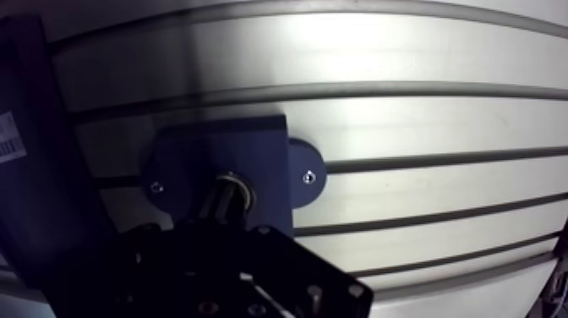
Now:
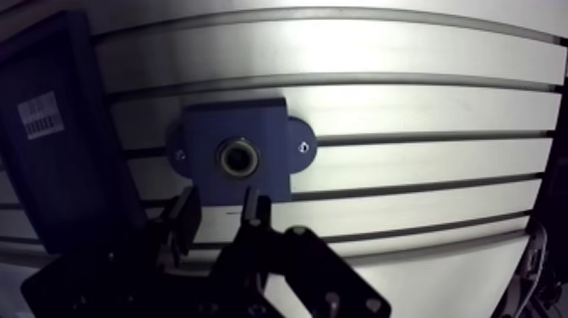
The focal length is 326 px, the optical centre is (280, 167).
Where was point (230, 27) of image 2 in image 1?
[212, 25]
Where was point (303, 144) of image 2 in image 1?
[309, 173]
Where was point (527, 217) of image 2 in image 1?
[556, 239]
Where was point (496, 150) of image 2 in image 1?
[531, 169]
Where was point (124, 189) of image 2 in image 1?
[97, 224]
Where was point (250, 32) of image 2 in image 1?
[238, 31]
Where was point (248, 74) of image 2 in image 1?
[237, 85]
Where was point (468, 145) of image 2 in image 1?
[502, 165]
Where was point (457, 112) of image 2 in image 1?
[493, 128]
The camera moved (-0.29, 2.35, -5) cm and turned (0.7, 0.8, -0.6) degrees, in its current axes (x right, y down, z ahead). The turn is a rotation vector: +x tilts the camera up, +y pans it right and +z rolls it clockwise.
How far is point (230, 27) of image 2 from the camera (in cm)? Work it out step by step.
Match in image 1: (212, 25)
Lens distortion: too large to triangulate
Estimated depth ~ 21.5 cm
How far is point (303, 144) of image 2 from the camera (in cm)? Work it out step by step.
Match in image 1: (309, 173)
Lens distortion: small
With the camera's turn undone = (309, 173) rotated by (-0.7, -0.8, 0.6) degrees = (304, 177)
Shift in y = 177 - 144 = 33 px
Pixels from centre = 177 - 167 = 10 px
Depth = (focal length * move down - pixels from centre * move ahead) / shift = (326 * 2.35 - 10 * (-5)) / 33 = (766.1 - (-50)) / 33 = 816.1 / 33 = 24.7 cm
